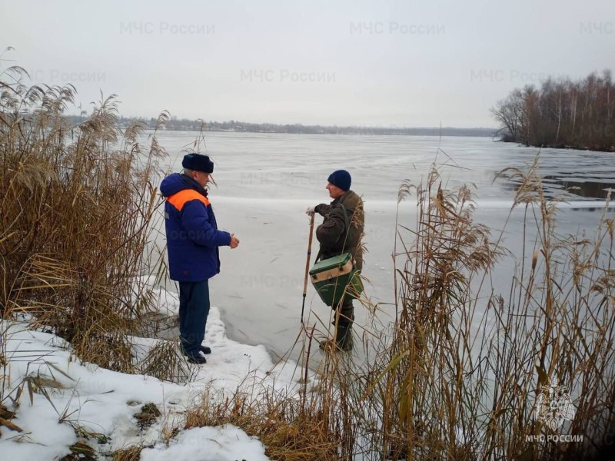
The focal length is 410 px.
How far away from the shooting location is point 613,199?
14.6m

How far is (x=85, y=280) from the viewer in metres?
2.96

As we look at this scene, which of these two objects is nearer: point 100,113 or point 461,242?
point 461,242

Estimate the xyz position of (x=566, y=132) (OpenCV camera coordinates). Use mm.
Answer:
(20445, -7746, 32469)

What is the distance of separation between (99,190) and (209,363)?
199 cm

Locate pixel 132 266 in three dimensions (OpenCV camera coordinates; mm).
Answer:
(-1635, 334, 3842)

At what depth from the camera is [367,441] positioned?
236 cm

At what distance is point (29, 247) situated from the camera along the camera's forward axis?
3.01m

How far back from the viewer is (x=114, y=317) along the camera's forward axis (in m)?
3.10

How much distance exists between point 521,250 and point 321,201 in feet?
19.0

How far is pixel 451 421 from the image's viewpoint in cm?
208

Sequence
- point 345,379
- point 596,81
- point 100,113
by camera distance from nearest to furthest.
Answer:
point 345,379 → point 100,113 → point 596,81

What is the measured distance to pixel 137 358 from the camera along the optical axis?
300cm

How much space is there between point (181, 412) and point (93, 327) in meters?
1.09

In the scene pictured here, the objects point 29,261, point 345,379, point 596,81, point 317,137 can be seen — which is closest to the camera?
point 345,379

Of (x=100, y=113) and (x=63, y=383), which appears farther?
(x=100, y=113)

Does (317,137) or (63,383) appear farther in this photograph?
(317,137)

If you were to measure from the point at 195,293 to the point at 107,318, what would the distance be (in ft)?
2.33

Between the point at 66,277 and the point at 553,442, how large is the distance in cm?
310

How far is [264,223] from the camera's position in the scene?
8.77 metres

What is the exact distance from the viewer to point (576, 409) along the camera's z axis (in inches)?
80.7

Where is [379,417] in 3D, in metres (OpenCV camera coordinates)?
(0.41, 1.06, 2.32)

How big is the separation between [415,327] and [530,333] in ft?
1.97
